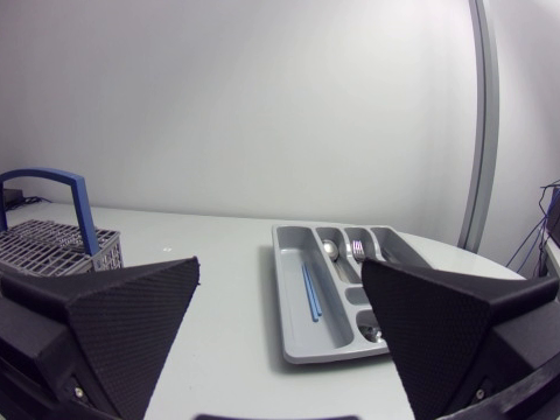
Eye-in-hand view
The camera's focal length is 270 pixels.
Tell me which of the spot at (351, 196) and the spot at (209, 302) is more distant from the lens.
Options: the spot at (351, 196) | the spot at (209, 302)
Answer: the spot at (351, 196)
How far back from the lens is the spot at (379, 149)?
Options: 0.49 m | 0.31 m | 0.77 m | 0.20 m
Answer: 0.77 m
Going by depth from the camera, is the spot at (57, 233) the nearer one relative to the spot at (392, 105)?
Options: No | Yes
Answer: Yes
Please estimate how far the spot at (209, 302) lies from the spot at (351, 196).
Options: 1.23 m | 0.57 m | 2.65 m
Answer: 0.57 m
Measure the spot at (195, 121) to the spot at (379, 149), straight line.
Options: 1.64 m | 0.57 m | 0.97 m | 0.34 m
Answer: 0.57 m
